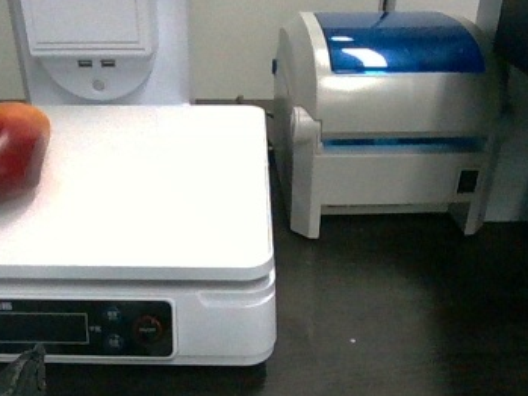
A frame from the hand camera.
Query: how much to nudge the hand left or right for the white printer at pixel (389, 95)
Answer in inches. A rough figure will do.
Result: In the left-right direction, the white printer at pixel (389, 95) is displaced from the claw by 4in to the right.
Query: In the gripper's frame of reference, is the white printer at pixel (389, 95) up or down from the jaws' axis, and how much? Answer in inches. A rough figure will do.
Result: The up/down offset of the white printer at pixel (389, 95) from the tool axis, in the tool frame, is 3in down.
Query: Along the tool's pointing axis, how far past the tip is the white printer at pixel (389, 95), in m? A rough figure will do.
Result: Counting only the direction the gripper points, the white printer at pixel (389, 95) is ahead of the jaw tips by 0.40m.
